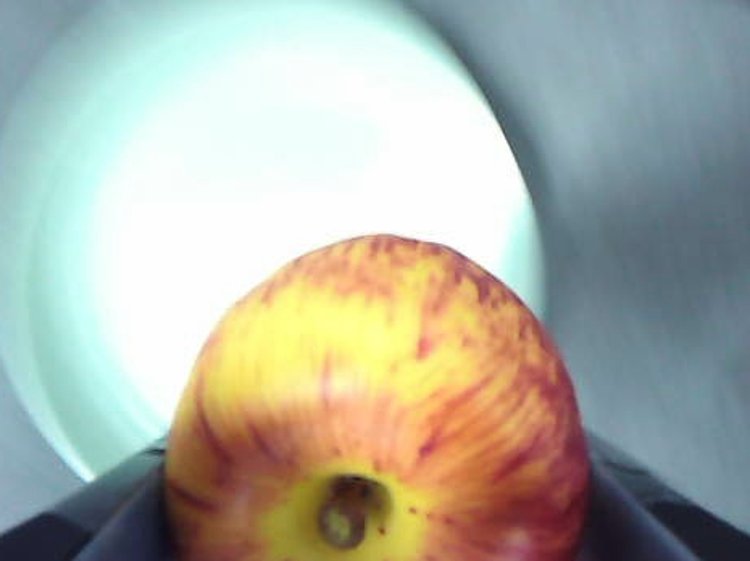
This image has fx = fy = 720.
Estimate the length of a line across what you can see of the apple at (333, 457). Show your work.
Actual size ≈ 7.0 cm
Opposite edges: (166, 456), (587, 461)
Apparent size = √((587 − 166)² + (461 − 456)²) = 421 px
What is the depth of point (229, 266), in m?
0.290
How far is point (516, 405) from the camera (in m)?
0.110
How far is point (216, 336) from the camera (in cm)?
12.4
